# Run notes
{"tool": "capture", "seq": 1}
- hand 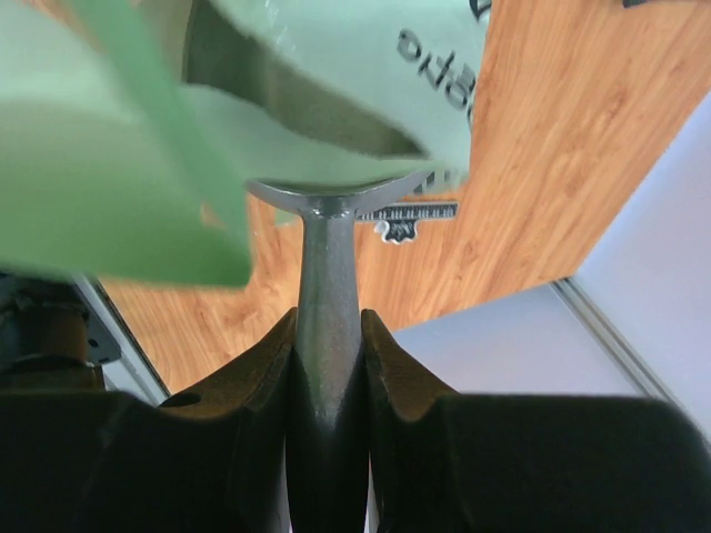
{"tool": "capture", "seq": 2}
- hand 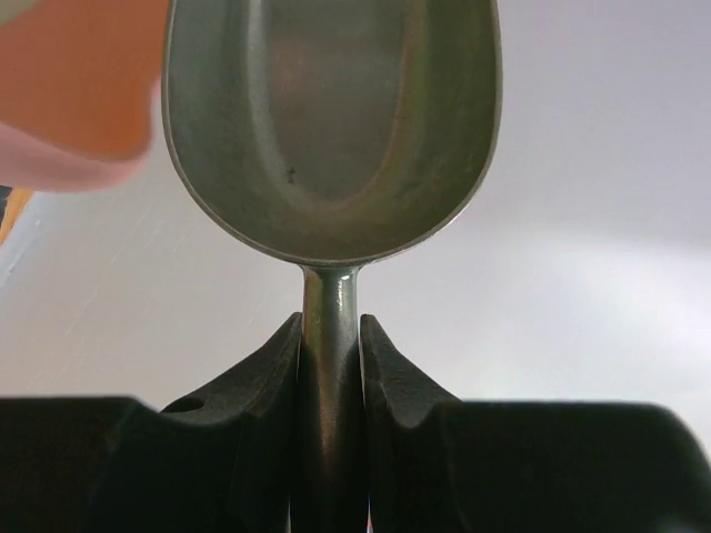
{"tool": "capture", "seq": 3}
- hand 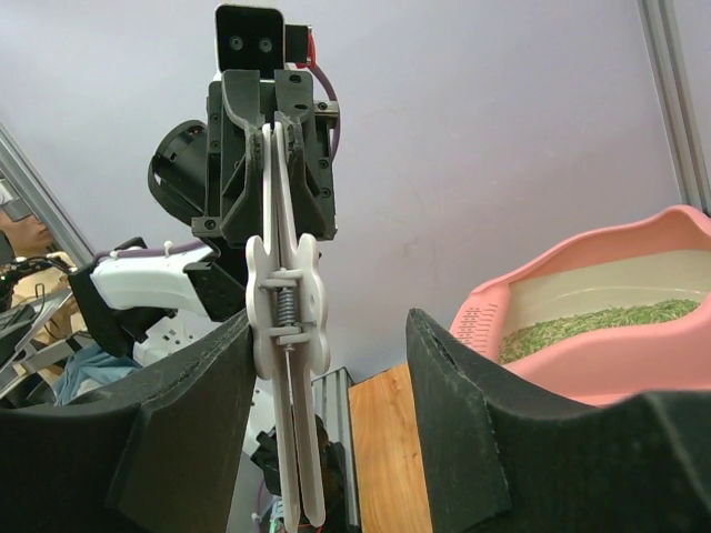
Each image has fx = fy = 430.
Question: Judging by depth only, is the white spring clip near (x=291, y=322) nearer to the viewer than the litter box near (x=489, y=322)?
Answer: Yep.

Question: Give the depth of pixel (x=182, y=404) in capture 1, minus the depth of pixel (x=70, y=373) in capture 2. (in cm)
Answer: -40.1 cm.

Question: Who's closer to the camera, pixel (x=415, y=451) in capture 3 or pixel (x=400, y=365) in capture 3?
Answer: Pixel (x=415, y=451) in capture 3.

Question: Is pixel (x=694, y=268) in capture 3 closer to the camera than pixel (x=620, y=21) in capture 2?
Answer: Nope.

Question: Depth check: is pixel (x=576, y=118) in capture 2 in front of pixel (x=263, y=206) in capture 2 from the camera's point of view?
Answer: Nope.

